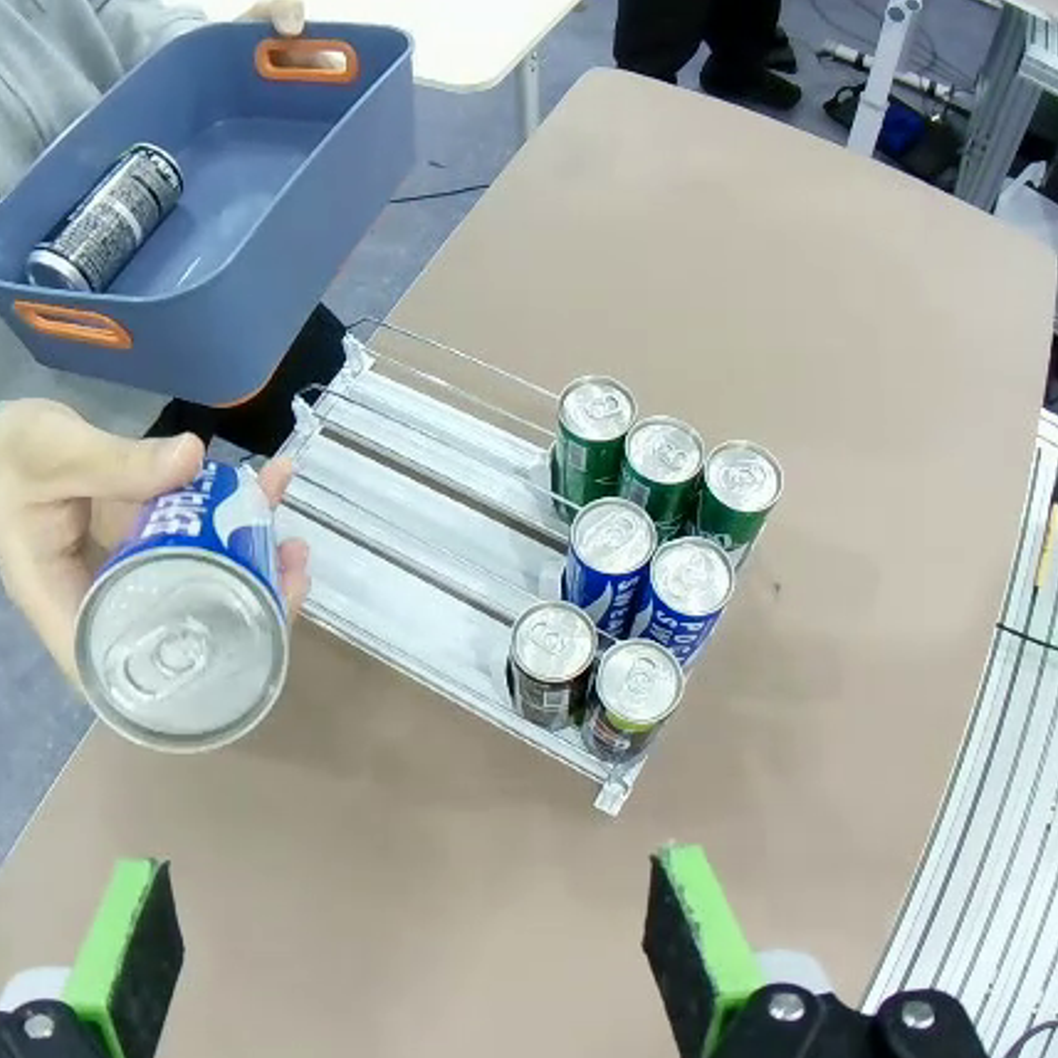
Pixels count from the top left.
### If this photo were turned upside down, which would then appear higher in it: the blue-and-white can at (688, 592) or the dark can at (90, 250)?
The blue-and-white can.

### In the camera's view, should the gripper head right or left to get from the blue-and-white can at (688, 592) to the dark can at (90, 250)?
Left.

### When the blue-and-white can at (688, 592) and the dark can at (90, 250) are slid together sideways, which edge of the dark can at (90, 250) makes contact, left or right?
Right.

